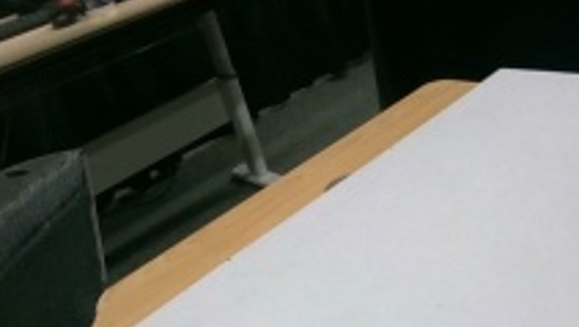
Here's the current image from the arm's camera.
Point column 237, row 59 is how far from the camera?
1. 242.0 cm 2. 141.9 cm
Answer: 1
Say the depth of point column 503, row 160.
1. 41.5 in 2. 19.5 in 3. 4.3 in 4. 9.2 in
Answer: 2
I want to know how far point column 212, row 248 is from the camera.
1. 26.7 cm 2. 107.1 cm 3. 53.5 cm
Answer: 3
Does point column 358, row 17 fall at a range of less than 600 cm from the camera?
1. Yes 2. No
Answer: 1
